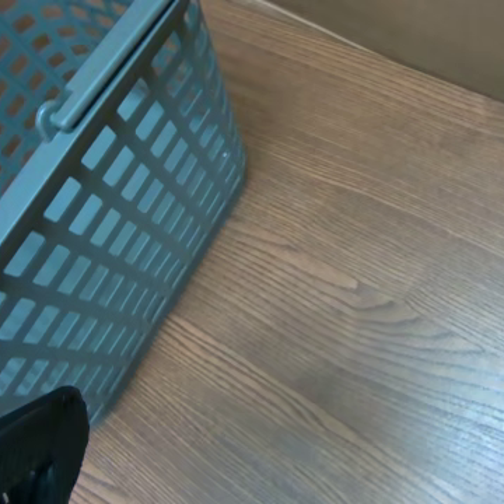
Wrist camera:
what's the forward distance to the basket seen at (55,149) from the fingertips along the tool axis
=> 15.2 cm
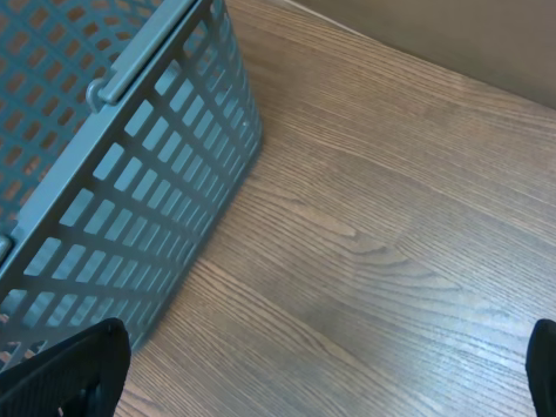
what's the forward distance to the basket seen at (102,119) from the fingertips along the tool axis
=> 15.4 cm
